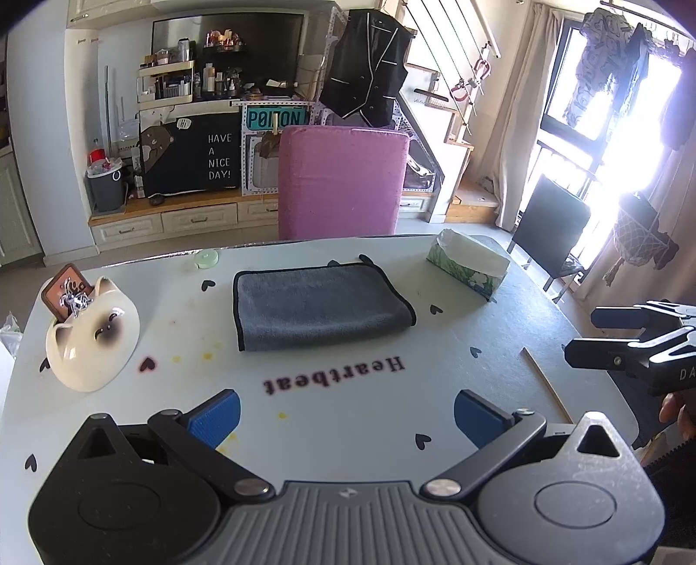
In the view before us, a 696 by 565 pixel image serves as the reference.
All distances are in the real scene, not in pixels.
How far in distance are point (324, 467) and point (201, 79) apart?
1.94 meters

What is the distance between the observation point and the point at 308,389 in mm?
458

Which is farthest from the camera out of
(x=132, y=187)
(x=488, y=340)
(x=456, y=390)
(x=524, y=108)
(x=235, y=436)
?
(x=524, y=108)

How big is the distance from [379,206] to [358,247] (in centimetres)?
131.2

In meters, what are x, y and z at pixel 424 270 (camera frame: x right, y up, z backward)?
(0.174, 0.104, -0.710)

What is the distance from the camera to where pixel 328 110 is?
1566mm

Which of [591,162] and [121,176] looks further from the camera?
[591,162]

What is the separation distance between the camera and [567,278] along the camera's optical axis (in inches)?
84.28

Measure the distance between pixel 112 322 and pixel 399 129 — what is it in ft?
6.51

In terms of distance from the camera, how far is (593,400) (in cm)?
51.4

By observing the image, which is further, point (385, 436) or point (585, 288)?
point (585, 288)

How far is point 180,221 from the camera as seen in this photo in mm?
1756

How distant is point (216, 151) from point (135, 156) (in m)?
0.56

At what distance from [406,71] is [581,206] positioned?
1.22m

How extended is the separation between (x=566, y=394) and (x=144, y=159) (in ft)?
7.09

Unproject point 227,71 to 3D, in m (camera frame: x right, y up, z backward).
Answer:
(-0.668, 1.374, -1.344)

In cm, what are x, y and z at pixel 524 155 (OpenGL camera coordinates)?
(155.3, 140.2, -226.4)

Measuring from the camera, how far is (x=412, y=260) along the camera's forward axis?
2.387ft

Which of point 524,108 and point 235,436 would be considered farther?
point 524,108

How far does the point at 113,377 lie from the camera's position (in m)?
0.40

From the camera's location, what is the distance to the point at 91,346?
34.6 cm

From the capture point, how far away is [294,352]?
1.640 ft

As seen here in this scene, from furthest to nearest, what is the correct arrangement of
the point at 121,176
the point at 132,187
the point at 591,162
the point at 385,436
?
the point at 591,162
the point at 132,187
the point at 121,176
the point at 385,436
